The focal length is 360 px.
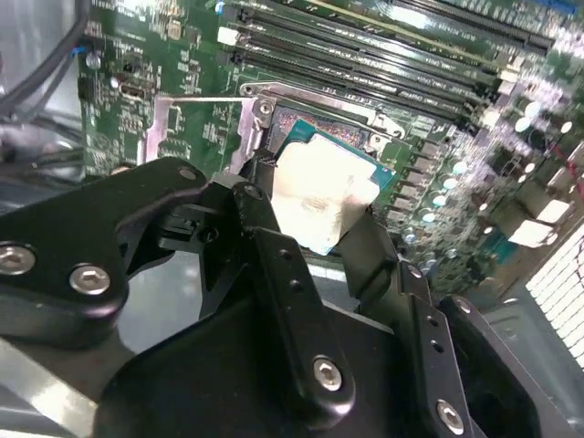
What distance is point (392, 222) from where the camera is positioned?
0.26 meters

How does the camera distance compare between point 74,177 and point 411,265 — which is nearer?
point 411,265

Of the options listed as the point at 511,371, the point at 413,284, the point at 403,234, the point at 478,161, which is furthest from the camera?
the point at 403,234

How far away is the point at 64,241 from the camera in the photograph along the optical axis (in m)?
0.06

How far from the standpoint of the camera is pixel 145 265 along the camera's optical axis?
0.10 m

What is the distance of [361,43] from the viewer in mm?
192

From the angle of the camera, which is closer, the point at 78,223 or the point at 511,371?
the point at 78,223

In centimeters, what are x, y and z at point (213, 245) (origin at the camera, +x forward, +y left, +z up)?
(10.8, 2.3, -0.9)

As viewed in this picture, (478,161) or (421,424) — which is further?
(478,161)

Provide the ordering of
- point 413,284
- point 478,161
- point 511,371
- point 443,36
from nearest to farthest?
point 511,371
point 413,284
point 443,36
point 478,161

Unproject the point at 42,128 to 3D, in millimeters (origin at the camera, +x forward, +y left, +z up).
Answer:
(242, 168, 60)

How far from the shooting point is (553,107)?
21.1 centimetres

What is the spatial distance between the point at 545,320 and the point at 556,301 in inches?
0.56

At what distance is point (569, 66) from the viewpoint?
7.78 inches

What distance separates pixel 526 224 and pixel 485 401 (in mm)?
171

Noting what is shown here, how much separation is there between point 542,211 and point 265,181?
0.19m

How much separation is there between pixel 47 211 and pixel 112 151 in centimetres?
18.6

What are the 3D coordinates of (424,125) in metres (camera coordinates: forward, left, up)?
(0.219, -0.082, 0.056)

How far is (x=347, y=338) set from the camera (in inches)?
3.22

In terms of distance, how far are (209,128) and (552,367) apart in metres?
0.25

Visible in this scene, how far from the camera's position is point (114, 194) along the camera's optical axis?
0.08 m

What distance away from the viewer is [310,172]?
140mm
